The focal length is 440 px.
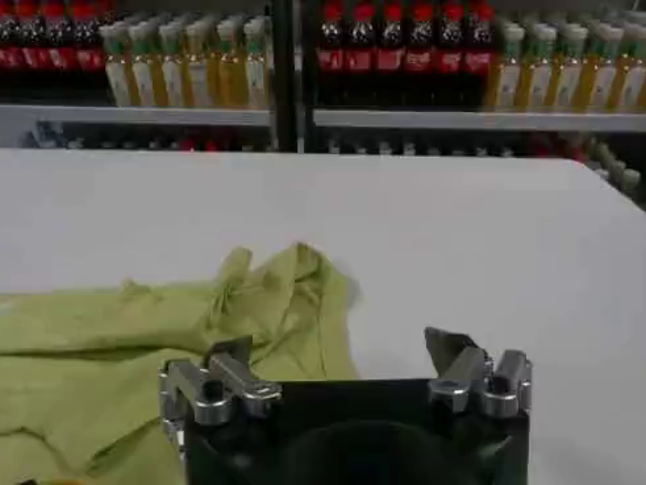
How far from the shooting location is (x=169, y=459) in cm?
24.6

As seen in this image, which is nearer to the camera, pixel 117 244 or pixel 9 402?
pixel 9 402

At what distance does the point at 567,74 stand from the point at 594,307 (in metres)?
0.898

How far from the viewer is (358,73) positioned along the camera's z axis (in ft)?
3.594

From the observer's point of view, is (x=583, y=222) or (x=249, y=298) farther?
(x=583, y=222)

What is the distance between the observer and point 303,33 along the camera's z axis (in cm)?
100.5

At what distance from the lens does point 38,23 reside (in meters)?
1.110

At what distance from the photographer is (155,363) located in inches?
12.07

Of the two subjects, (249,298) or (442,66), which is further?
(442,66)

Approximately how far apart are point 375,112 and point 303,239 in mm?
740

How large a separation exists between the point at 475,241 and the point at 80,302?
0.374m

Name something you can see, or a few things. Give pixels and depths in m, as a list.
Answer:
- fabric (101, 376): 0.298 m

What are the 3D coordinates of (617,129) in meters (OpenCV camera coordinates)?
(0.735, -0.280, 1.067)

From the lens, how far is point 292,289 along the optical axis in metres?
0.371

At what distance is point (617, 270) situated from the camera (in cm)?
40.6

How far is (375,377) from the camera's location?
29.6cm

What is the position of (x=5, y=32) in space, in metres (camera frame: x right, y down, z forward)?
(-0.799, -0.528, 1.113)

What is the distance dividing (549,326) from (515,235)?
14.7 cm
